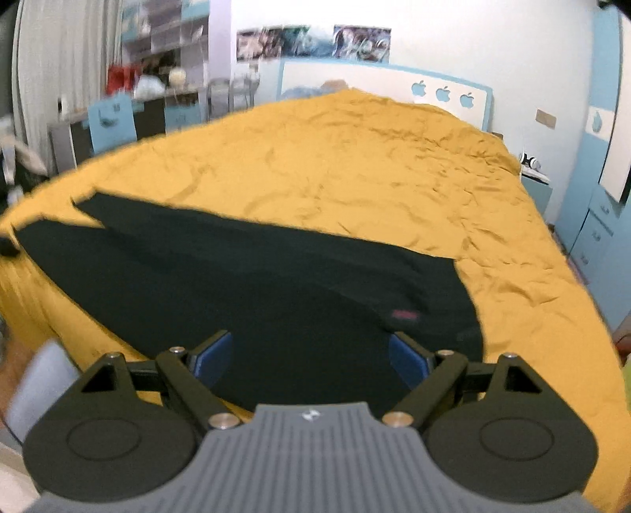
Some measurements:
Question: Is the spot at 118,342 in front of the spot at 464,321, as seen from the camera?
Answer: Yes

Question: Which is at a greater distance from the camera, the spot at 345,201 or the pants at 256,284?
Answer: Ranking the spot at 345,201 and the pants at 256,284 by depth, the farther comes out as the spot at 345,201.

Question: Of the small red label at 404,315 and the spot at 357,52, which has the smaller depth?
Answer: The small red label at 404,315 and the spot at 357,52 differ in depth, and the closer of them is the small red label at 404,315.

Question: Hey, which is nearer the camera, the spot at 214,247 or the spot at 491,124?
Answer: Between the spot at 491,124 and the spot at 214,247, the nearer to the camera turns out to be the spot at 214,247.

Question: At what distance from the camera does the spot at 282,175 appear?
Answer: The estimated depth of the spot at 282,175 from the camera is 0.812 metres.

